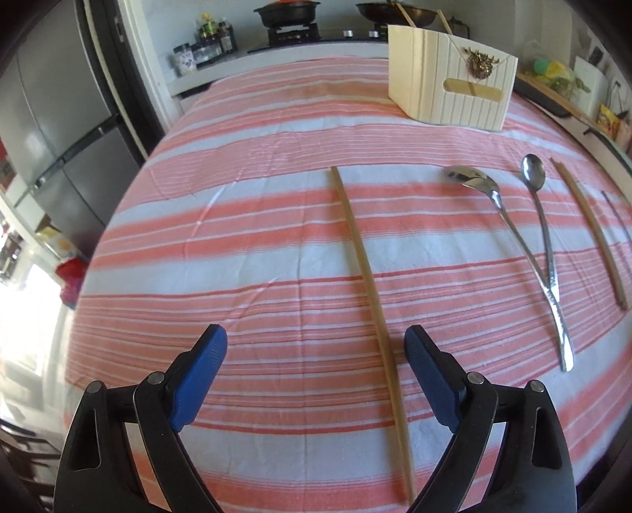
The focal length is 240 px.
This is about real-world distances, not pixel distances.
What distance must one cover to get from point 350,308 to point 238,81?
0.60 m

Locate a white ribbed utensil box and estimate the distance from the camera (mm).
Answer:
(450, 79), 187 mm

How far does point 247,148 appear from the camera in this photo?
9.18 inches

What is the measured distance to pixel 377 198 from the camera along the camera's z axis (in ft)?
0.56

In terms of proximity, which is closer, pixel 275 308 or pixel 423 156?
pixel 275 308

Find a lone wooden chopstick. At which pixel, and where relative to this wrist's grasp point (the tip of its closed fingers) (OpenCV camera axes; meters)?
[365,272], offset (0.030, -0.029, 0.008)

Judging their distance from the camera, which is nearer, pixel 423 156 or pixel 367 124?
pixel 423 156

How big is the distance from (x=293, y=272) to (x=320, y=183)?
0.271 ft

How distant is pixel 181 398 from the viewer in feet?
0.20

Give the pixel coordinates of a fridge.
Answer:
[59,138]

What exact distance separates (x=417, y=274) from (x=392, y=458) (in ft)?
0.33

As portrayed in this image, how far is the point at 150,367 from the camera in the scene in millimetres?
114

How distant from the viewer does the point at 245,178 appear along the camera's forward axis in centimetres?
20.2

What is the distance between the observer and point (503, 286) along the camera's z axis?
0.12 m

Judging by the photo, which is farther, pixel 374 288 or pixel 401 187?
pixel 401 187

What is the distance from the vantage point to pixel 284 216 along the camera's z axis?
169 mm

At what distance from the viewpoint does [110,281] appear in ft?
0.51

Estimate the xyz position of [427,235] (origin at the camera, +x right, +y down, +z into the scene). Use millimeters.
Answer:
(75, -17, 148)

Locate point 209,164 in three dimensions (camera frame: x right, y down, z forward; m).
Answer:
(-0.109, -0.102, 0.226)

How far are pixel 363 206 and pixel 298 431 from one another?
0.14 metres
